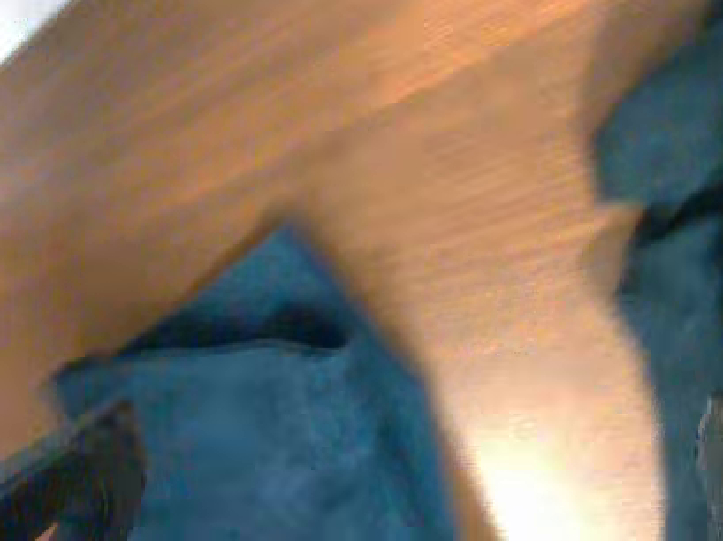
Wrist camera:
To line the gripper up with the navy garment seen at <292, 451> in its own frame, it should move 2.7 in to the left and 6.3 in down.
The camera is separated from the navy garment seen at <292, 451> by 11.4 in.
